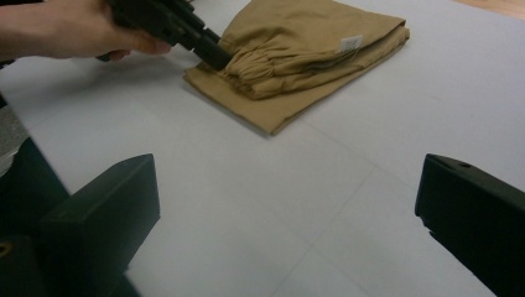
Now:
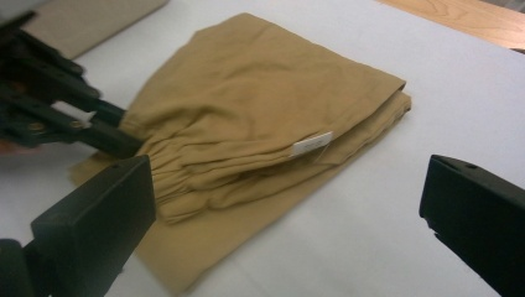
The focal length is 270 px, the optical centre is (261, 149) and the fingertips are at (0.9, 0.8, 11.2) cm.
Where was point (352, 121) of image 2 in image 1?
[372, 38]
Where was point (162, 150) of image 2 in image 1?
[251, 54]
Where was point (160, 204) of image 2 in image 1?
[253, 84]
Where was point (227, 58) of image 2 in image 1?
[284, 7]
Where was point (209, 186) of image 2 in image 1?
[286, 71]
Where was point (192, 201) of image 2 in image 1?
[274, 82]
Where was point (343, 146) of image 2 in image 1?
[366, 55]
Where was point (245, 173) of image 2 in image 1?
[308, 66]
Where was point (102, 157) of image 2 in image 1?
[204, 67]
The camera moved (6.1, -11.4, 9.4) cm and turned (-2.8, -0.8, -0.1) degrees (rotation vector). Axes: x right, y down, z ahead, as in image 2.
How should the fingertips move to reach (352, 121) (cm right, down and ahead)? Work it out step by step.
Match in image 1: (372, 38)
Lens distortion: small
Without the rotation = (372, 38) rotated by (2.8, 0.8, 0.1) degrees = (379, 22)
Disparity in y = 22 - 121 = -99 px
Pixels from centre = 22 - 149 = -127 px
Depth = (focal length * move down - pixels from centre * move ahead) / disparity = (270 * (-11.4) - (-127) * 9.4) / (-99) = (-3078 - (-1193.8)) / (-99) = -1884.2 / (-99) = 19.0 cm
Right of the camera = (x - centre x) * depth / focal length = (352 - 261) * 19.0 / 270 = 6.4 cm
Down from the camera = (y - centre y) * depth / focal length = (121 - 149) * 19.0 / 270 = -2.0 cm
Offset = (right, down, depth) - fingertips = (6.4, -2.0, 19.0) - (0.9, 0.8, 11.2) = (5.5, -2.8, 7.8) cm
Between the fingers? no
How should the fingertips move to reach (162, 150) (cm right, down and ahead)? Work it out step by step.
Match in image 1: (251, 54)
Lens distortion: small
Without the rotation = (251, 54) rotated by (2.8, 0.8, 0.1) degrees = (255, 39)
Disparity in y = 39 - 150 = -111 px
Pixels from centre = 39 - 149 = -110 px
Depth = (focal length * move down - pixels from centre * move ahead) / disparity = (270 * (-11.4) - (-110) * 9.4) / (-111) = (-3078 - (-1034)) / (-111) = -2044 / (-111) = 18.4 cm
Right of the camera = (x - centre x) * depth / focal length = (162 - 261) * 18.4 / 270 = -6.7 cm
Down from the camera = (y - centre y) * depth / focal length = (150 - 149) * 18.4 / 270 = 0.1 cm
Offset = (right, down, depth) - fingertips = (-6.7, 0.1, 18.4) - (0.9, 0.8, 11.2) = (-7.6, -0.7, 7.2) cm
Between the fingers? no
